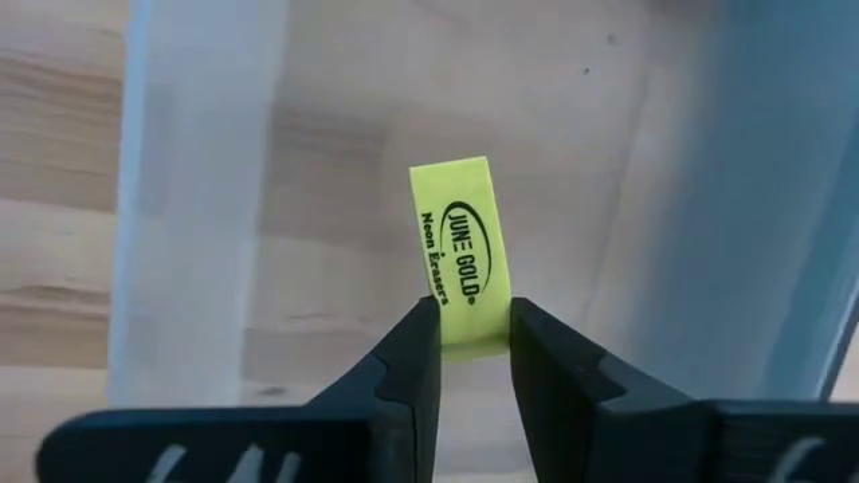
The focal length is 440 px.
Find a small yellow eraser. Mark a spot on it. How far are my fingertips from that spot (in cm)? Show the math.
Where the fingertips would meet: at (479, 317), depth ≈ 10.9 cm
Small yellow eraser: at (451, 185), depth ≈ 10.1 cm
Ahead = object depth − fingertip depth = 10.1 − 10.9 = -0.8 cm
Right of the fingertips ≈ -0.7 cm
Down from the fingertips ≈ -3.2 cm
Straight-line distance = √(ahead² + right² + down²) = √((-0.8)² + (-0.7)² + (-3.2)²) = 3.4 cm
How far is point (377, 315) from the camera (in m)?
0.132
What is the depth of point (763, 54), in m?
0.144
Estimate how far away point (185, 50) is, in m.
0.106
